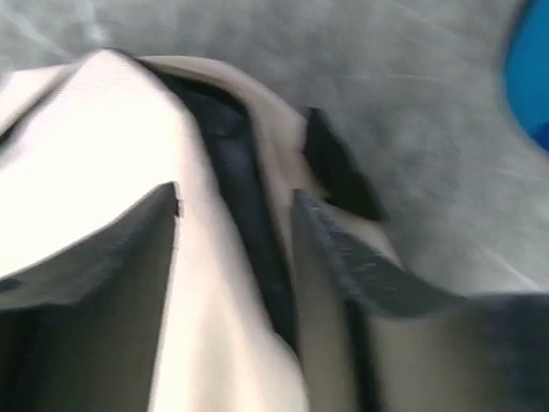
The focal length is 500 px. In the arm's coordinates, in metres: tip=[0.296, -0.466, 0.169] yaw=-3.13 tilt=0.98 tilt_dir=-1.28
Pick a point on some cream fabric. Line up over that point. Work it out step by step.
Cream fabric: at (130, 132)
Going straight down, the gripper lands at: (328, 182)
Error right in the image ≈ -0.067 m
Error up in the image ≈ 0.022 m
Image right, in the arm's axes = (cos(yaw), sin(yaw)) = (cos(-3.13), sin(-3.13)) = (-1.000, -0.012)
Image up, in the arm's axes = (-sin(yaw), cos(yaw)) = (0.012, -1.000)
Move = error right × image right + error up × image up = -0.067 × (-1.000, -0.012) + 0.022 × (0.012, -1.000) = (0.067, -0.021) m
Target = tip + move = (0.296, -0.466) + (0.067, -0.021) = (0.363, -0.487) m
Distance to move = √(0.067² + (-0.021)²) = 0.070 m
Lined up before the move (within 0.02 m)? 0.070 ≥ 0.02, so no
